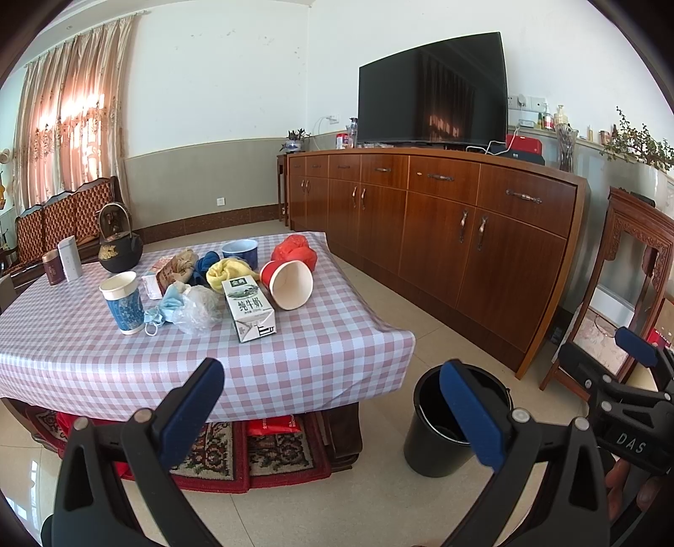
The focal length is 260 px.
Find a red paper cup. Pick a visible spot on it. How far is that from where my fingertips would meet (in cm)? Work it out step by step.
Where the fingertips would meet: at (328, 353), depth ~ 13.1 cm
Red paper cup: at (291, 280), depth ~ 38.7 cm
Forward = object depth - fingertip depth = 38.7 - 13.1 = 25.6 cm
Right of the fingertips ~ -5.7 cm
Down from the fingertips ~ -4.5 cm
Distance = sqrt(forward**2 + right**2 + down**2) = sqrt(25.6**2 + (-5.7)**2 + (-4.5)**2) = 26.6 cm
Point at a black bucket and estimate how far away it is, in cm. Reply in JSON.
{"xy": [436, 445], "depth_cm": 41.4}
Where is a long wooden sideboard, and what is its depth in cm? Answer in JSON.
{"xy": [469, 236], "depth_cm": 89.4}
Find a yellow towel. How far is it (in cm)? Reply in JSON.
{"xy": [230, 268], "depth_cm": 43.0}
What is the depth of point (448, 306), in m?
1.073
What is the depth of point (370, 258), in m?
1.517
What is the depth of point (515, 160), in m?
0.624
